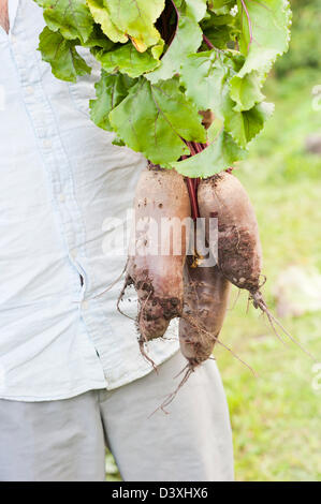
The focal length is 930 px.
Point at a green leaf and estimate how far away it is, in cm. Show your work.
Location: (217, 93)
Edge pixels: (190, 56), (253, 137)
Size in the image = √((253 − 190)² + (137 − 56)²) = 103 px
True size ≈ 11.0 cm
Depth = focal length × true size / size in the image = 930 × 11.0 / 103 = 99.3 cm
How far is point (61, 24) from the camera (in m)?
1.011
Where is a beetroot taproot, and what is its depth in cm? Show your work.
Location: (158, 249)
Edge pixels: (151, 339), (162, 169)
Size in the image = √((162 − 151)² + (339 − 169)²) = 170 px
True size ≈ 19.7 cm
Depth = focal length × true size / size in the image = 930 × 19.7 / 170 = 107.8 cm
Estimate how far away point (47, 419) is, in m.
1.147
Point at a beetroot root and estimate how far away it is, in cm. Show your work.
Location: (236, 238)
Edge pixels: (213, 176), (311, 356)
Size in the image = √((311 − 213)² + (356 − 176)²) = 205 px
True size ≈ 24.3 cm
Depth = focal length × true size / size in the image = 930 × 24.3 / 205 = 110.2 cm
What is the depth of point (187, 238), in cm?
109.5
